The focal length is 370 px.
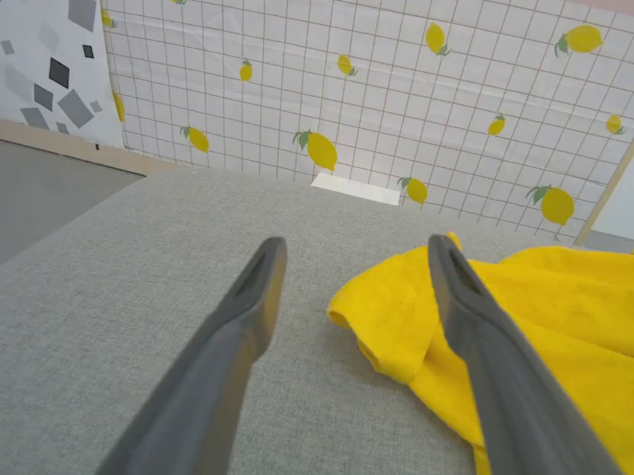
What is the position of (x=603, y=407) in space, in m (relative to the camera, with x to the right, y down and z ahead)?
(0.161, 0.096, 0.190)

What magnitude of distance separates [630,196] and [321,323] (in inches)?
43.14

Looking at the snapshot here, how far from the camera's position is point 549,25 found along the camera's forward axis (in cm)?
62.8

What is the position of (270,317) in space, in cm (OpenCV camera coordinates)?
(-1.1, 1.9, 8.9)

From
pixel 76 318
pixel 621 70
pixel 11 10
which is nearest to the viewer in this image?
pixel 76 318

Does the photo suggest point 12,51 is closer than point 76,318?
No

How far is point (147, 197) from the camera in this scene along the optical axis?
1.232 feet

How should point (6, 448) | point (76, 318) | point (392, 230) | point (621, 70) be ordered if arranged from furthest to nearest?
point (621, 70) > point (392, 230) > point (76, 318) > point (6, 448)

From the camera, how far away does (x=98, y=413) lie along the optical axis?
18.8 cm

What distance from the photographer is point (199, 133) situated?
0.950 metres

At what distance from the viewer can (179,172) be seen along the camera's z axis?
44.0 centimetres

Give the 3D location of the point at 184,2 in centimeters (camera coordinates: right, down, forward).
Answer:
(-29.1, -51.8, 78.0)

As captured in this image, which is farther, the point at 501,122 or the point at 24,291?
the point at 501,122

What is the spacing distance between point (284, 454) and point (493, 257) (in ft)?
0.820

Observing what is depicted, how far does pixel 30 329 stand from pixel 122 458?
0.749ft

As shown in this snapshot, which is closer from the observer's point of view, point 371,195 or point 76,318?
point 76,318

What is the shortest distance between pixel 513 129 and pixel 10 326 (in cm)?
85.5

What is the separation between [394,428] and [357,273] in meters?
0.121

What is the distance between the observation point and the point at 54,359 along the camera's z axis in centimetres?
21.2

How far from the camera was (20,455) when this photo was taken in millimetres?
171

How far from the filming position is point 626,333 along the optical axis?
224 millimetres

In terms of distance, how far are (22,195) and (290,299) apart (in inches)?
41.50

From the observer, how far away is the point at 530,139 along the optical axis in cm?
74.6
